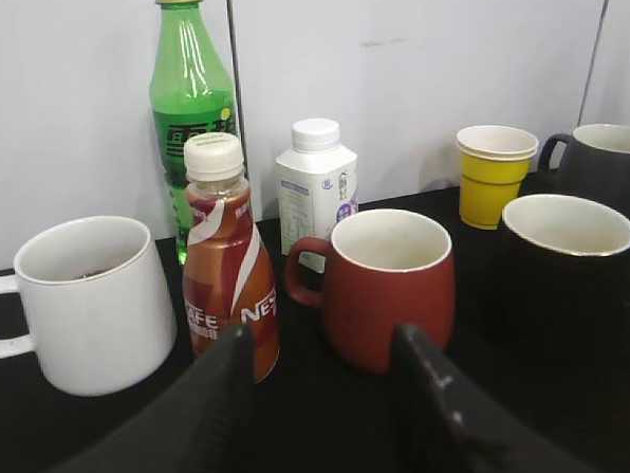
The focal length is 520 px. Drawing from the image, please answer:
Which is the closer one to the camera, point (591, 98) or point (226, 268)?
point (226, 268)

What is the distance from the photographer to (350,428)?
0.30m

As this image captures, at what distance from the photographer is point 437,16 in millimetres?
487

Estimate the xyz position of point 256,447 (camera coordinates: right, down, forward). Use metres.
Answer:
(-0.032, 0.115, 0.288)

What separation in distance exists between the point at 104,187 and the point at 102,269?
0.12m

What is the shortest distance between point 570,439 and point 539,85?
15.91 inches

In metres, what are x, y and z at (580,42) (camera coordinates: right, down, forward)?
(0.287, -0.209, 0.565)

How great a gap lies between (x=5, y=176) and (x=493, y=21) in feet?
1.52

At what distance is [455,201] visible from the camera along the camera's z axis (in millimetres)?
548

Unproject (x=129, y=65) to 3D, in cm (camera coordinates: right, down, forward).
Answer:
(-14.6, -13.5, 40.8)

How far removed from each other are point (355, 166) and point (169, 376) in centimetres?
21.6

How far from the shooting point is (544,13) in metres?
0.53

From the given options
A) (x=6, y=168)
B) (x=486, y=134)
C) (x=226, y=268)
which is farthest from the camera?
(x=486, y=134)

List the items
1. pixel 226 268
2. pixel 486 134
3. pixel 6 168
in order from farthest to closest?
1. pixel 486 134
2. pixel 6 168
3. pixel 226 268

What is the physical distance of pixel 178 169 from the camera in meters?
0.36

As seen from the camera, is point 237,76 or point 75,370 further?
point 237,76

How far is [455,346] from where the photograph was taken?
0.35m

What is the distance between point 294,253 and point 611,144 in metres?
0.34

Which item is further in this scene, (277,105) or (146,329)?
(277,105)

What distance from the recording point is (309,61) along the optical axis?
0.46 meters

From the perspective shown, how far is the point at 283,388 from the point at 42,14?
1.027ft

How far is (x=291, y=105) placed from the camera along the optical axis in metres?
0.47

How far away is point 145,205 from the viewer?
468mm
